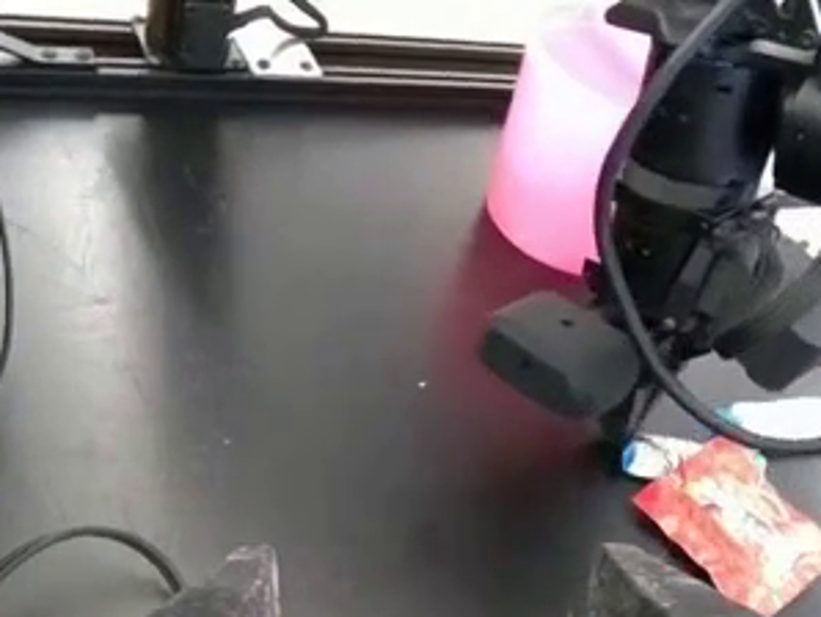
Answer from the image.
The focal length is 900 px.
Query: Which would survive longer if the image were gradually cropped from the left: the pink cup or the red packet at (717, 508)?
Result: the red packet
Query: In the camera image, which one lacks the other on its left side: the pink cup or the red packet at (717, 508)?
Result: the pink cup
